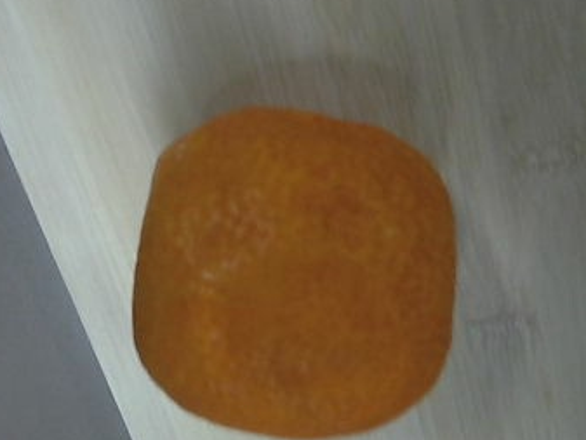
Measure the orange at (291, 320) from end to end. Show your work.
Real span: about 6.9 cm
Edge pixels: (282, 437), (310, 111)
Apparent span = sqrt((310 - 282)^2 + (437 - 111)^2) = 327 px
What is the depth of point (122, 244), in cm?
23.4
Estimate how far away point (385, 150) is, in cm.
16.9
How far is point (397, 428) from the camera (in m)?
0.25
